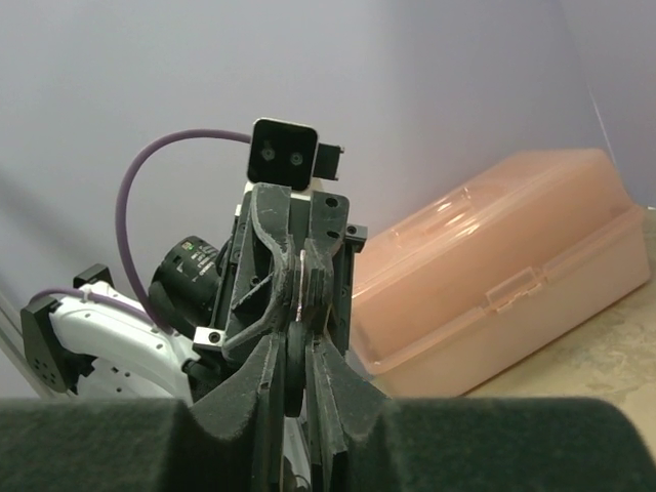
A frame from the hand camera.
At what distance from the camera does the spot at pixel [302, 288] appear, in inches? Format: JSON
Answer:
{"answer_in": 5.9}
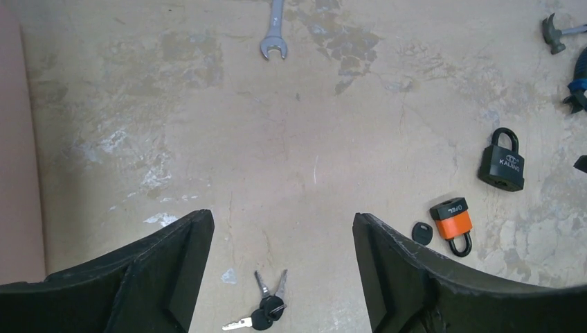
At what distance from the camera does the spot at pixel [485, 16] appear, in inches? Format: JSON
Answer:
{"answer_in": 18.9}
